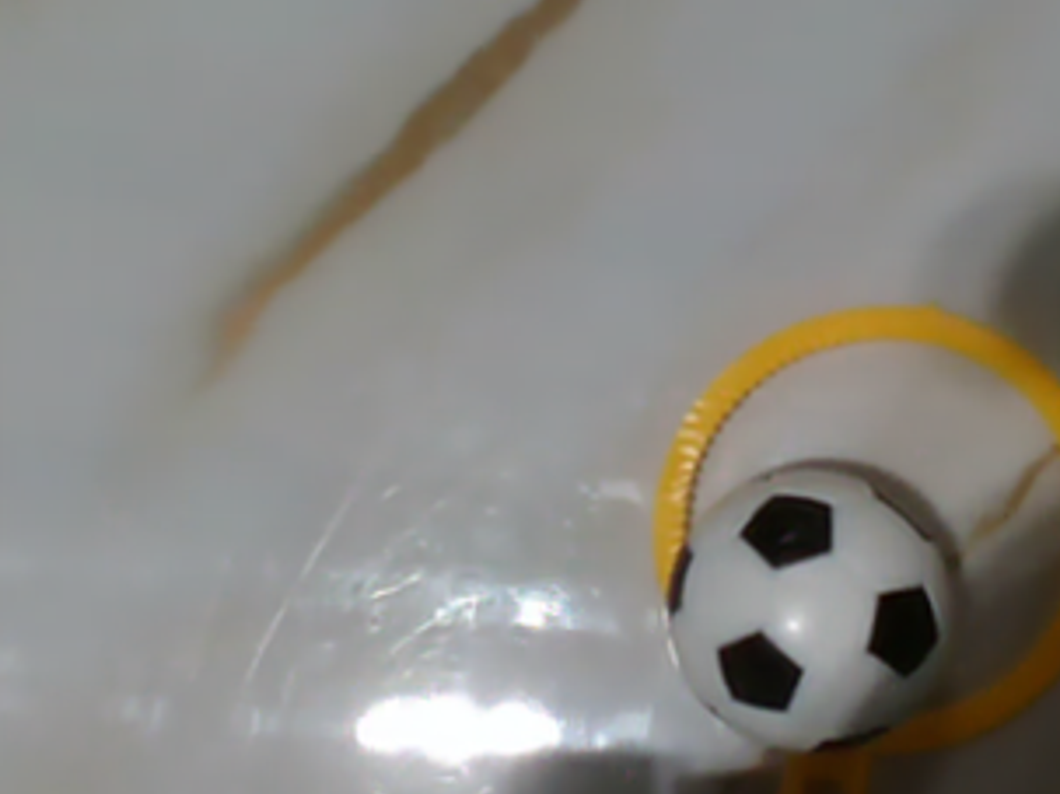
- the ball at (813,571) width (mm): 33
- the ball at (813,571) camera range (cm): 18.6
